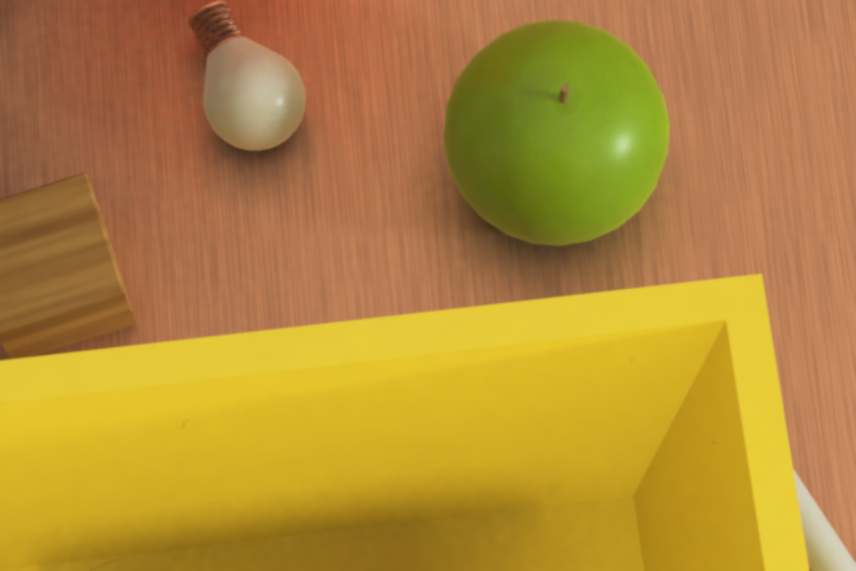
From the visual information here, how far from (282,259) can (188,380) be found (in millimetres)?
237

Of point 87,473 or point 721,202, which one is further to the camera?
point 721,202

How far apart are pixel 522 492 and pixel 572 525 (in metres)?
0.032

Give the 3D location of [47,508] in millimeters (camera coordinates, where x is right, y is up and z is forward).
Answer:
(-100, -59, 681)

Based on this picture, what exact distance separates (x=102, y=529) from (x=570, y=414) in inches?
5.98

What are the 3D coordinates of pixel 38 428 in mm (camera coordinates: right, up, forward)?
(-88, -32, 588)

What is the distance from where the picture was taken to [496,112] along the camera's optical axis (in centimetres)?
74.9

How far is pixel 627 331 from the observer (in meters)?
0.565

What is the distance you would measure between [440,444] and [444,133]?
13.7 cm

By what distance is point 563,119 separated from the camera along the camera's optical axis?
744 millimetres

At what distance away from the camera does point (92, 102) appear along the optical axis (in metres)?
0.808

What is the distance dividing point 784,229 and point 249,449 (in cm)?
23.1

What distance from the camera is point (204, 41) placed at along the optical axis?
794 mm

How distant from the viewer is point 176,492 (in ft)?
2.241

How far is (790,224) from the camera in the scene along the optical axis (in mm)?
802

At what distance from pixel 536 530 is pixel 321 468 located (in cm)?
11.7

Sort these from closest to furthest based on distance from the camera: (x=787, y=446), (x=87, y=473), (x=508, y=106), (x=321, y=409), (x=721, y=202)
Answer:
(x=787, y=446)
(x=321, y=409)
(x=87, y=473)
(x=508, y=106)
(x=721, y=202)

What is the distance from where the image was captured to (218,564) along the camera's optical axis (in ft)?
2.521

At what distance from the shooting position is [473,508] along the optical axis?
0.762 metres

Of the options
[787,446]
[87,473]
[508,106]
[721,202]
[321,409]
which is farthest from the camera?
[721,202]

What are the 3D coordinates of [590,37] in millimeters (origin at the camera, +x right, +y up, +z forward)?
(48, 72, 758)

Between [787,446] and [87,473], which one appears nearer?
[787,446]

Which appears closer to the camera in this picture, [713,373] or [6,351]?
[713,373]
